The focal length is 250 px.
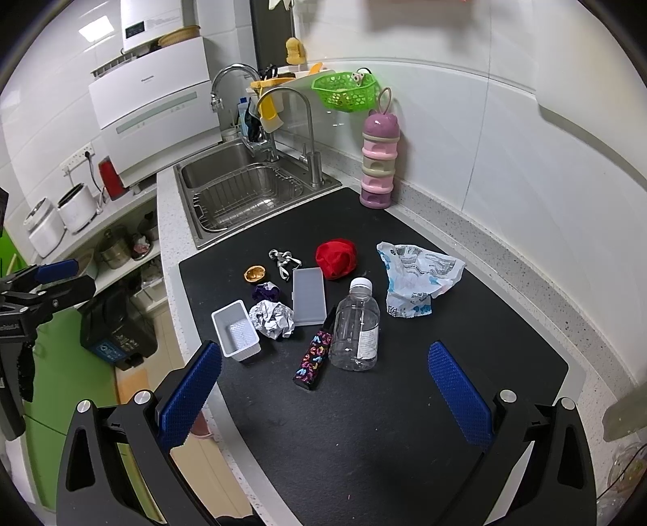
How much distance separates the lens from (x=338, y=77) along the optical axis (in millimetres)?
451

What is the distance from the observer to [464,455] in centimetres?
21.3

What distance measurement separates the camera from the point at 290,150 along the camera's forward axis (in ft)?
2.775

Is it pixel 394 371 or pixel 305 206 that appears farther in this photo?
pixel 305 206

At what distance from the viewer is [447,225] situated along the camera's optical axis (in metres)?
0.465

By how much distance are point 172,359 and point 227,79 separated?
157.8 centimetres

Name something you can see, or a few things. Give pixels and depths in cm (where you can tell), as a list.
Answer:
- clear plastic bottle (356, 327)
- stacked pink container (378, 162): 46.4 cm
- crumpled printed plastic bag (416, 279): 34.6 cm
- purple wrapper (264, 291): 36.7 cm
- white plastic tray (235, 330): 36.1 cm
- dark patterned tube (313, 358): 30.4 cm

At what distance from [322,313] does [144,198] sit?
1118mm

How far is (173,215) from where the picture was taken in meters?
0.618

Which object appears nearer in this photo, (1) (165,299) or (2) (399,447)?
(2) (399,447)

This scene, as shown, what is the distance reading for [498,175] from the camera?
12.51 inches

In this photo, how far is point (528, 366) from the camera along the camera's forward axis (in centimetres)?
27.3

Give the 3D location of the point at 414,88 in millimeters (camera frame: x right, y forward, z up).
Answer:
(168, 354, 356)

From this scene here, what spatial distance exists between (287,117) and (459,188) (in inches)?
27.28

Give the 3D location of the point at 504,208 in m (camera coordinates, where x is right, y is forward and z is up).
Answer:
(0.309, 0.338, 0.115)

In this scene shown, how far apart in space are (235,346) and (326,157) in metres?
0.613

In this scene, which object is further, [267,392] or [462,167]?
[462,167]

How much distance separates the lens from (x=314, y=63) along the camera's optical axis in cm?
51.5
